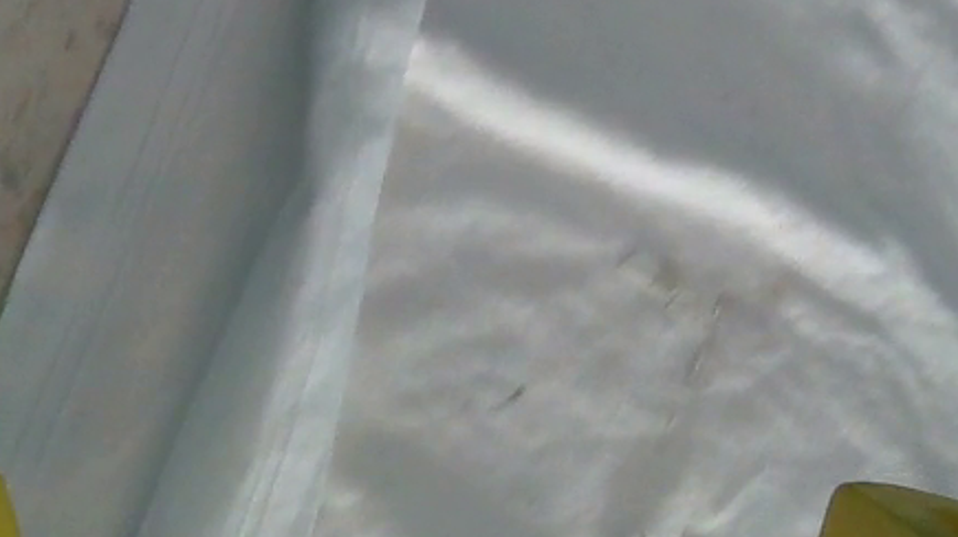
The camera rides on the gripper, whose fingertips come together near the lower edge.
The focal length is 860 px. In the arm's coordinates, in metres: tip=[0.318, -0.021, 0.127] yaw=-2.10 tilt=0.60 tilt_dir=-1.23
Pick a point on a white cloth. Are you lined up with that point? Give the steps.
White cloth: pixel (738, 216)
Going straight down, the gripper lands at: (217, 345)
Error right in the picture ≈ 0.154 m
Error up in the picture ≈ 0.028 m
Picture right, in the arm's axes = (cos(yaw), sin(yaw)) = (cos(-2.10), sin(-2.10)) = (-0.505, -0.863)
Picture up, in the arm's axes = (-sin(yaw), cos(yaw)) = (0.863, -0.505)
Move = error right * picture right + error up * picture up = 0.154 * (-0.505, -0.863) + 0.028 * (0.863, -0.505) = (-0.054, -0.147) m
Goal = tip + move = (0.318, -0.021) + (-0.054, -0.147) = (0.264, -0.168) m
Distance to move = sqrt((-0.054)^2 + (-0.147)^2) = 0.157 m
Lined up (within 0.02 m)? 0.157 >= 0.02, so no
